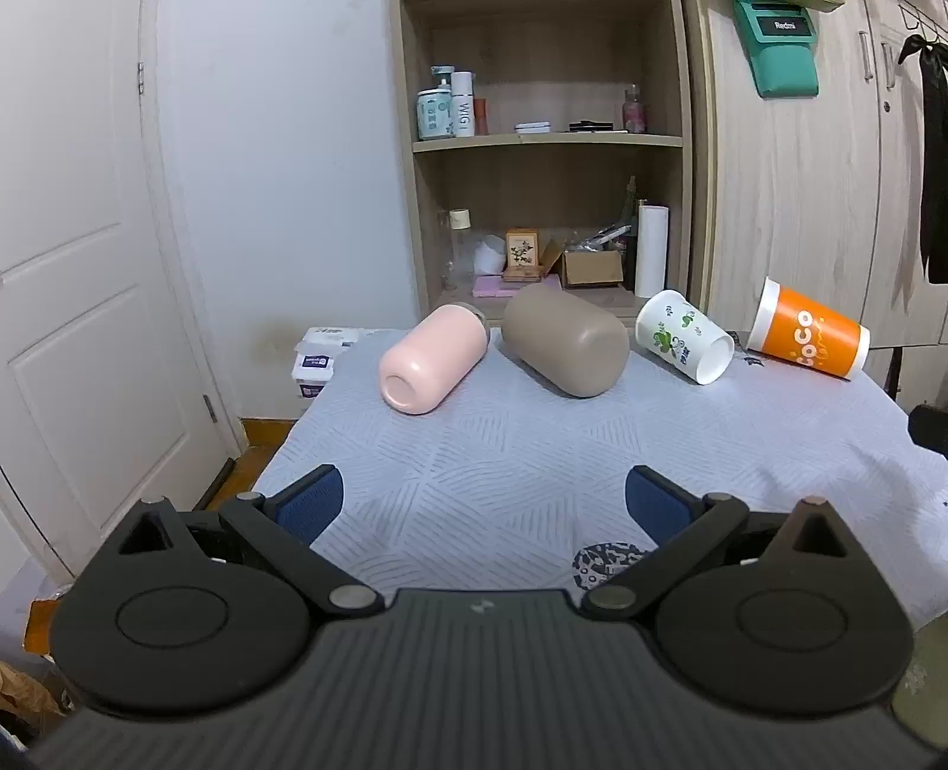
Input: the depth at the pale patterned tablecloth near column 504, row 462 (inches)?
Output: About 12.1 inches from the camera.
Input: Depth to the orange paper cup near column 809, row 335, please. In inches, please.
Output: Maybe 14.0 inches.
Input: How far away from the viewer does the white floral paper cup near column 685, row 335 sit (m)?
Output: 0.369 metres, roughly.
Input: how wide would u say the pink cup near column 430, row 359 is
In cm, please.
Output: roughly 6.1 centimetres
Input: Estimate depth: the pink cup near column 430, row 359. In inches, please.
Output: That's 13.8 inches.
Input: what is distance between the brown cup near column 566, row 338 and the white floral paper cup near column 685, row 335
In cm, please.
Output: roughly 11.9 centimetres
